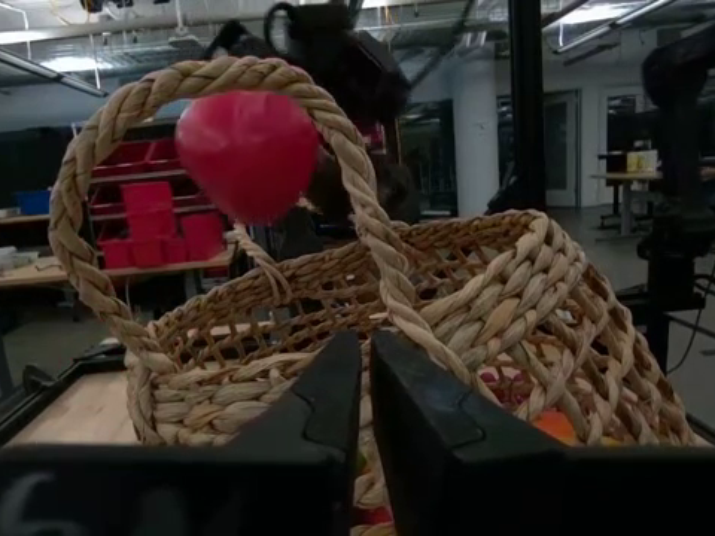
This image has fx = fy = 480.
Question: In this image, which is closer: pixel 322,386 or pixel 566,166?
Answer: pixel 322,386

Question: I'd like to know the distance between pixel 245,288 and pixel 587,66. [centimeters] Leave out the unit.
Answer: 578.2

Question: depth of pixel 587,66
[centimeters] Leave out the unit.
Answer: 510.7

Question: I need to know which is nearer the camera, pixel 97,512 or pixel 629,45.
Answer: pixel 97,512

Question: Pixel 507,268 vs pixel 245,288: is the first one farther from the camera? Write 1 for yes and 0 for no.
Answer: 0

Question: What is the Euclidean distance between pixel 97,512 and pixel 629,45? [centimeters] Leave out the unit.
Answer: 615.3

